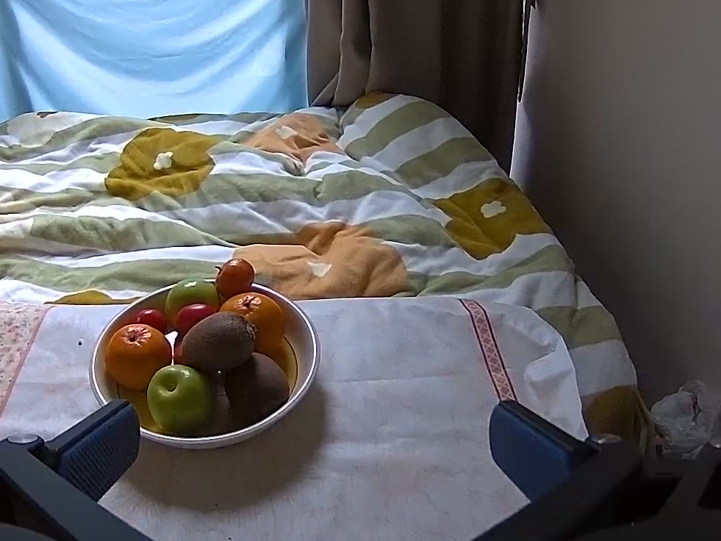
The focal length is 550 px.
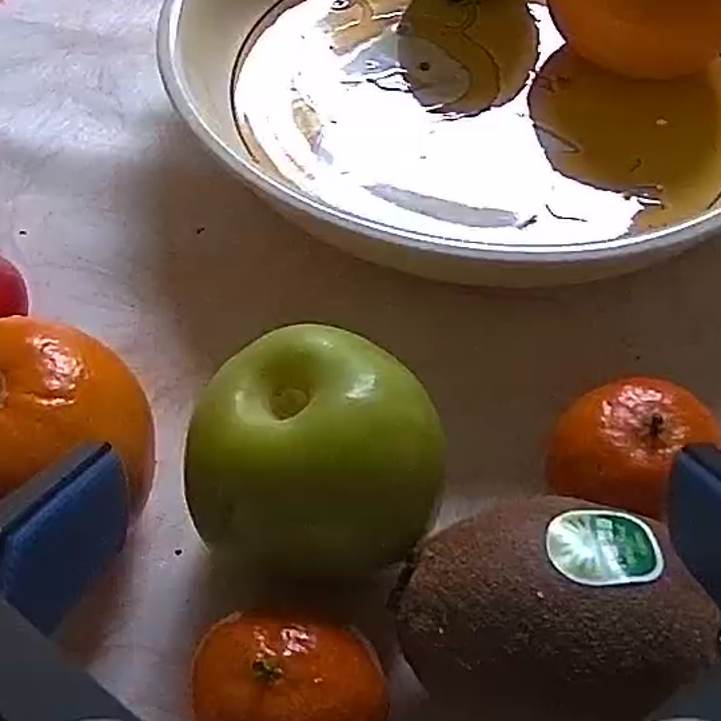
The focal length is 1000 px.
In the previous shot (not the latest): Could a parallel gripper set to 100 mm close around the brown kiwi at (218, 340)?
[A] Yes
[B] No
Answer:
[A]
